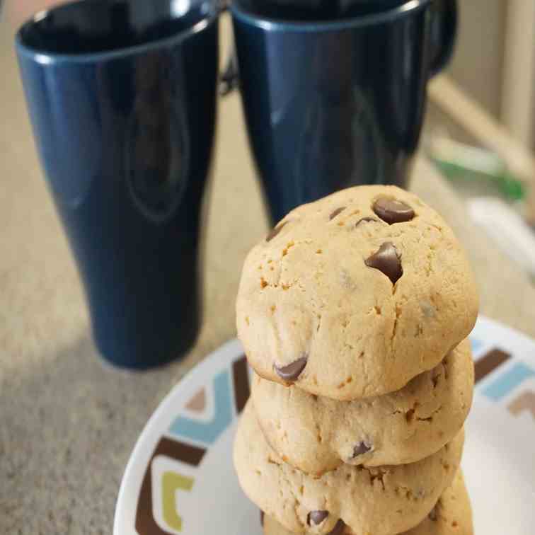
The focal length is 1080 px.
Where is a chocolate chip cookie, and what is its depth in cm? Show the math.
Pixel: (355, 294)
Edge pixels: (238, 335), (466, 258)
Size in pixels = sqrt((466 - 238)^2 + (335 - 258)^2) = 241 px
Physical size: about 5.8 cm
Distance = focal length * physical size / size in pixels = 1080 * 5.8 / 241 = 26.0 cm
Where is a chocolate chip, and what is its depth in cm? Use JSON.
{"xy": [386, 262], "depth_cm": 26.2}
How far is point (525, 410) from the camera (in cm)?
32.5
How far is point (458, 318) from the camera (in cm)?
26.0
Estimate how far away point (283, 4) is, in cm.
37.4
